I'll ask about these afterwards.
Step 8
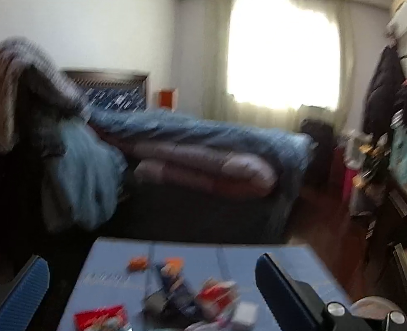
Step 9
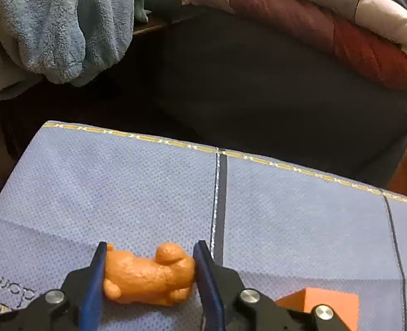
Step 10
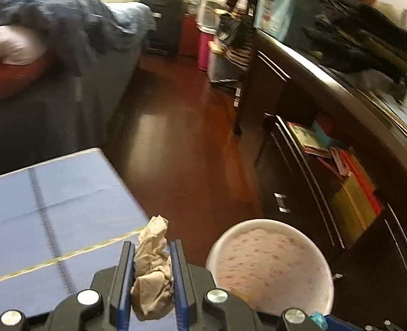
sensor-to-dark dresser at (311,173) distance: 2.4 ft.
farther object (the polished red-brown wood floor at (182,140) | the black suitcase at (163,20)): The black suitcase.
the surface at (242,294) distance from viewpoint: 1.9 ft.
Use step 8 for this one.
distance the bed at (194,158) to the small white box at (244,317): 2.1 ft.
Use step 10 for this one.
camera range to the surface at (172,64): 7.8 ft.
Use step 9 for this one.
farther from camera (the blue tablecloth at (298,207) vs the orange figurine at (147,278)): The blue tablecloth.
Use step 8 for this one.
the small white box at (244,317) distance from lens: 1.3 ft.
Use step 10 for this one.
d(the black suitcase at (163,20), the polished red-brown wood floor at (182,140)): 5.5 ft.
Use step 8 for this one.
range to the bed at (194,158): 3.1 ft.
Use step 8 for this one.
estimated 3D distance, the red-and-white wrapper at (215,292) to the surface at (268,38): 11.3 ft.
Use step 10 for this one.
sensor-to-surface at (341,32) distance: 1.9 ft.
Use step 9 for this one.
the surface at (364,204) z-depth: 0.6 ft.
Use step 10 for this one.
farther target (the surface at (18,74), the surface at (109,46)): The surface at (109,46).
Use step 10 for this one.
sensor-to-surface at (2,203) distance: 0.8 ft.
